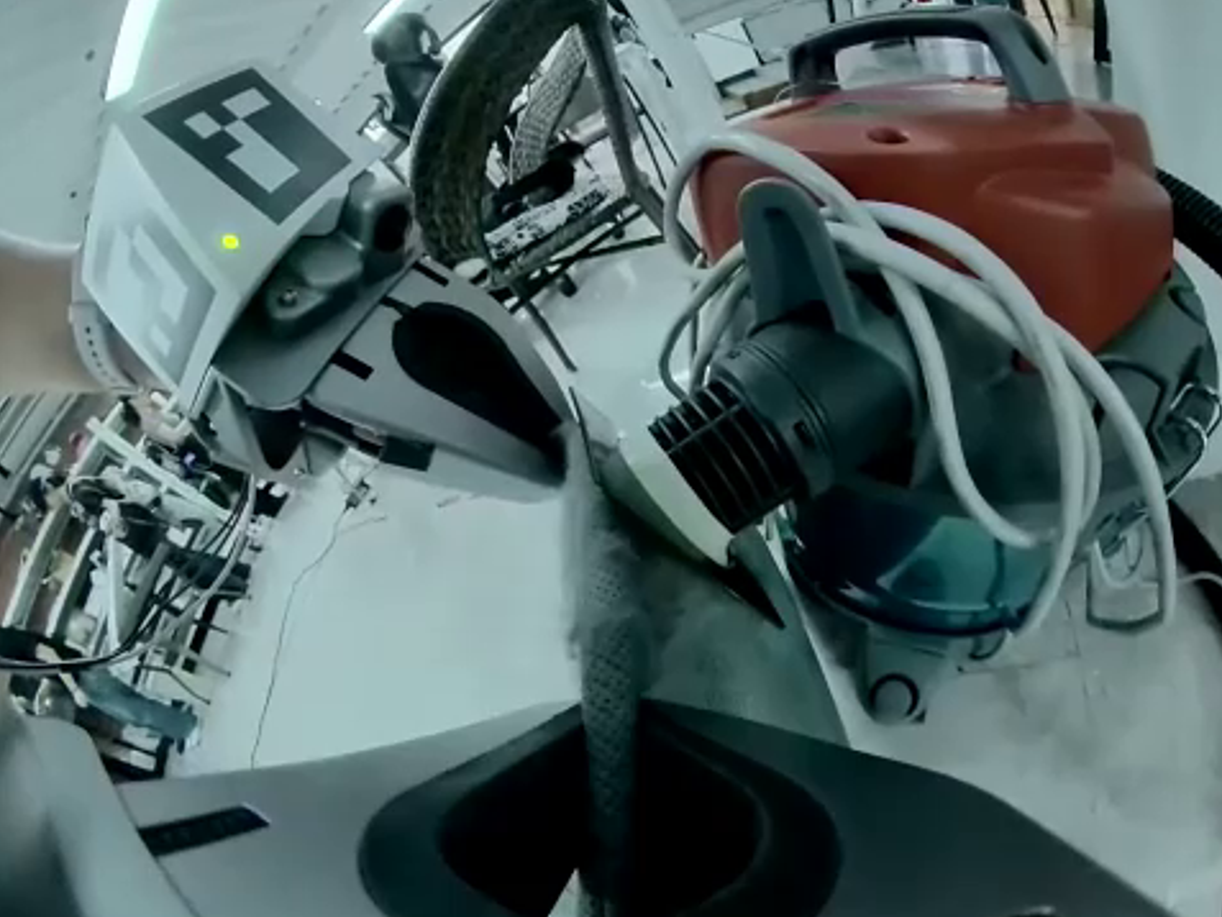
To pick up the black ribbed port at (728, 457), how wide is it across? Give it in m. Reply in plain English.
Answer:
The black ribbed port at (728, 457) has a width of 0.029 metres.
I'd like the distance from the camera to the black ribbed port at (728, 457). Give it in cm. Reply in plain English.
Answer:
The z-distance from the camera to the black ribbed port at (728, 457) is 11.3 centimetres.
